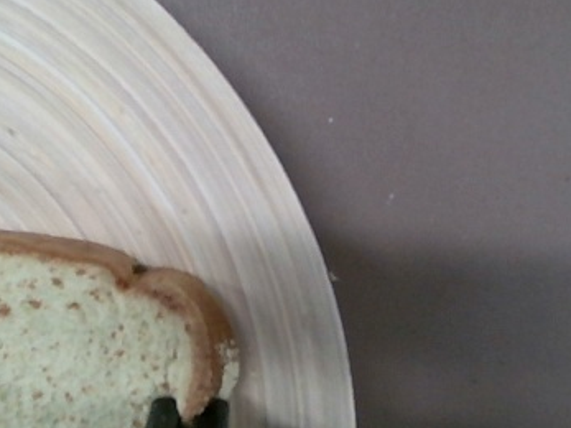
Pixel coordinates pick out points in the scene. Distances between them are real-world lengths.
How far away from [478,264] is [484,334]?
0.072 feet

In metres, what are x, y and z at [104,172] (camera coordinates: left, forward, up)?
(0.048, 0.165, 0.011)

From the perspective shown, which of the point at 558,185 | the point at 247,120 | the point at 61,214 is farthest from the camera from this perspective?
the point at 558,185

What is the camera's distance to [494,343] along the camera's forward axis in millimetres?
199

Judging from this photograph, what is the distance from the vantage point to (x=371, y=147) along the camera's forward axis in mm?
193

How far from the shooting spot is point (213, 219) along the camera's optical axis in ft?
0.523

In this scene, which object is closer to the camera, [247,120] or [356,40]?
[247,120]

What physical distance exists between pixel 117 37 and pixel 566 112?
5.17 inches

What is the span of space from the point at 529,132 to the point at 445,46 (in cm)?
3.6

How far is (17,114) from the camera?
16.5 centimetres

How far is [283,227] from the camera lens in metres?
0.152

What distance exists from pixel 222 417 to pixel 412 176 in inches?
3.57

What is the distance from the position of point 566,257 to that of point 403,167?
5.6 cm

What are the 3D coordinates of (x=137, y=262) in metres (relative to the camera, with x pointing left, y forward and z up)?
(0.039, 0.165, -0.013)

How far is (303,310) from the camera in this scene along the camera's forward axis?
0.155 meters

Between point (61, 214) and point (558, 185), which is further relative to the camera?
point (558, 185)

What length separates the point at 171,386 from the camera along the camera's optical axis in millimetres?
146

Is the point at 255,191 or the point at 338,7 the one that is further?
the point at 338,7

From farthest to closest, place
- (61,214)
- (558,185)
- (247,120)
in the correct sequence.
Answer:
(558,185) > (61,214) > (247,120)

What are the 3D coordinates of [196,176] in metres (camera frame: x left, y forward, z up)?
(0.022, 0.158, 0.009)

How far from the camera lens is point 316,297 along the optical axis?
153mm

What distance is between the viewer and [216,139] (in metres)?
0.152

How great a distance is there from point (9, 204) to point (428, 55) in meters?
0.129
